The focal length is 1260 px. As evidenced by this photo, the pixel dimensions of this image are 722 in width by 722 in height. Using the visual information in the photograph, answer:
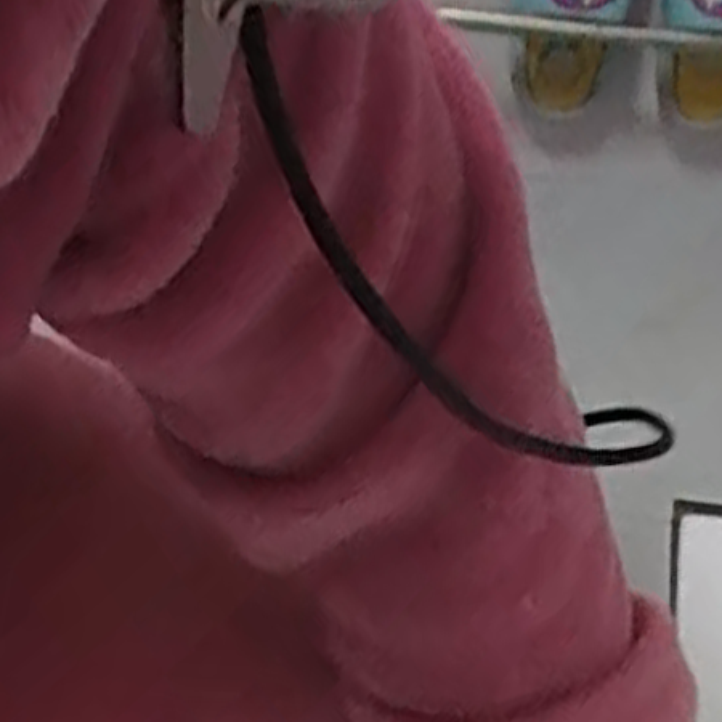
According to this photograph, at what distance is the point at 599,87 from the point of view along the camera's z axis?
94.1 cm

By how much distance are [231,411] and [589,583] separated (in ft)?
0.409

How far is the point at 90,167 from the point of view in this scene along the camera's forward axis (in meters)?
0.249

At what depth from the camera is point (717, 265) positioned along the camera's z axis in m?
1.018

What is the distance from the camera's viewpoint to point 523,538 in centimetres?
34.0

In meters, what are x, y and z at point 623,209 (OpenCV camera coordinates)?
(0.210, -0.121, 1.007)

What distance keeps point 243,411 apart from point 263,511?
50 mm

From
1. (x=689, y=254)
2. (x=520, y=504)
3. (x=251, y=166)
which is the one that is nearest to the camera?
(x=251, y=166)

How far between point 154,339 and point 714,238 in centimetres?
80.9

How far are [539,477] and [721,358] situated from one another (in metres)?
0.765

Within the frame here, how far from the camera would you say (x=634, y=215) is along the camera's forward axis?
1012 mm

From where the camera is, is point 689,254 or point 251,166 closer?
point 251,166

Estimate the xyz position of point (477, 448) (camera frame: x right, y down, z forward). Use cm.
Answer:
(3.0, 2.2, 32.0)

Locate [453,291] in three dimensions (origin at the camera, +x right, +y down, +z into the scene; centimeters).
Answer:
(2.3, -1.7, 30.8)

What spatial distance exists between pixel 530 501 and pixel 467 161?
3.59 inches

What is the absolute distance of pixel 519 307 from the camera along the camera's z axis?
1.078ft

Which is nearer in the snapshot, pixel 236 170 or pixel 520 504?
pixel 236 170

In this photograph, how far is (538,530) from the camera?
0.341m

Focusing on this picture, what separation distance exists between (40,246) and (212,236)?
0.035 metres

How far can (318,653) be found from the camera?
16.44 inches

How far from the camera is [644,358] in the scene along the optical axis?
110.2 centimetres

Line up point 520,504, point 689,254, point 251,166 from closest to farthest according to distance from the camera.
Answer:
point 251,166, point 520,504, point 689,254
